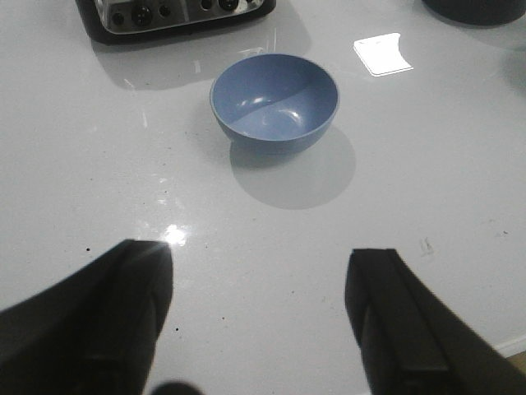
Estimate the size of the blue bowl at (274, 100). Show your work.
Real span: about 13.0 cm
Edge pixels: (211, 103), (338, 103)
Span in pixels = 338 - 211 = 127 px
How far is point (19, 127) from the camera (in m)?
0.47
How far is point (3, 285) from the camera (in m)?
0.36
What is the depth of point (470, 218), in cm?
38.7
